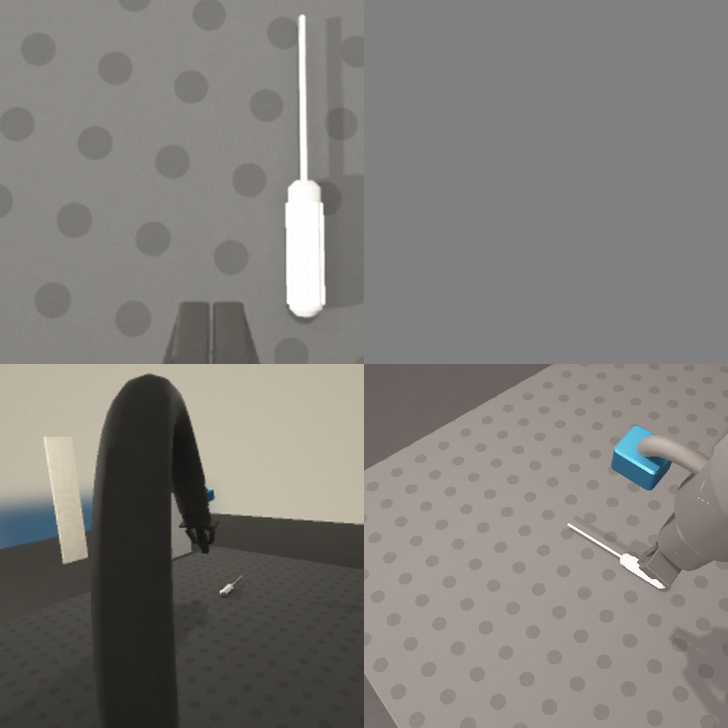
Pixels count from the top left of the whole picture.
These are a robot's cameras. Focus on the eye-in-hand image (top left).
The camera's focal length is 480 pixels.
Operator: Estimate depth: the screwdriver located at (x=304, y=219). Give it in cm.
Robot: about 20.4 centimeters
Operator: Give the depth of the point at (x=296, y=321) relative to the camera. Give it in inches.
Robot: about 8.4 inches
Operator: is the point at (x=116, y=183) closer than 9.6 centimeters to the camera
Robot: no
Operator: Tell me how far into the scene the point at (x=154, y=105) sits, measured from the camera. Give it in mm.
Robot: about 226 millimeters
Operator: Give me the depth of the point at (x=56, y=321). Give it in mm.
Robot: about 217 millimeters
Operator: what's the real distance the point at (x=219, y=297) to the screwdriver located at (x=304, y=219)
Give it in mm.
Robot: about 52 millimeters
